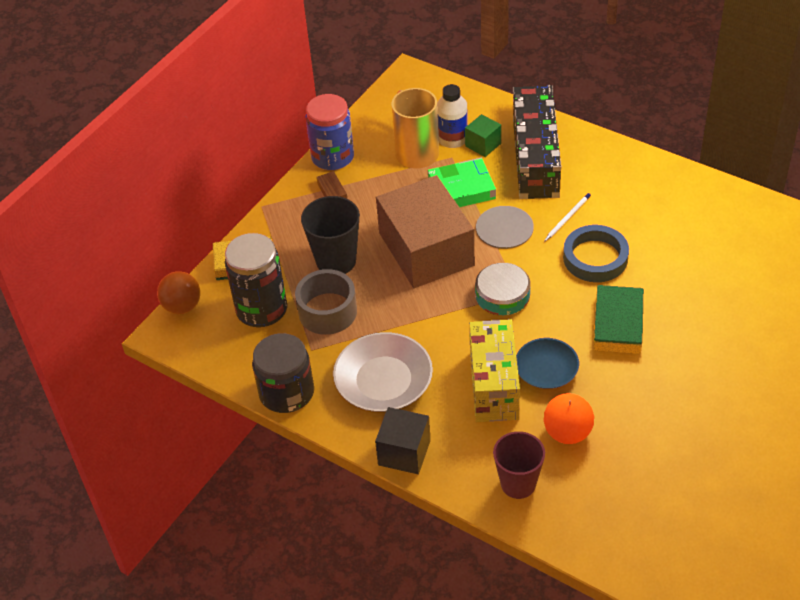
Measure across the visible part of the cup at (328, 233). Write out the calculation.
Actual size ≈ 11.3 cm
Opposite edges: (326, 268), (332, 196)
Size in pixels = √((332 − 326)² + (268 − 196)²) = 72 px
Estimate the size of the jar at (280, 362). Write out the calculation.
Actual size ≈ 11.5 cm
Opposite edges: (274, 334), (291, 411)
Size in pixels = √((291 − 274)² + (411 − 334)²) = 79 px
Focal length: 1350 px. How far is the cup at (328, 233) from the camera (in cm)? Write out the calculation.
Distance = focal length × actual size / size in pixels = 1350 × 11.3 / 72 = 211.9 cm
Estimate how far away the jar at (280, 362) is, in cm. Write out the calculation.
Distance = focal length × actual size / size in pixels = 1350 × 11.5 / 79 = 196.5 cm
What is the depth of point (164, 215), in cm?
245.0
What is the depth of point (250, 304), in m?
2.031
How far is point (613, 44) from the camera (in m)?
3.911
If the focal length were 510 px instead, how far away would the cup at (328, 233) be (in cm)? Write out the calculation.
Distance = focal length × actual size / size in pixels = 510 × 11.3 / 72 = 80.0 cm
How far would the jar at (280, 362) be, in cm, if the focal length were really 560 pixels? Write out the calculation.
Distance = focal length × actual size / size in pixels = 560 × 11.5 / 79 = 81.5 cm
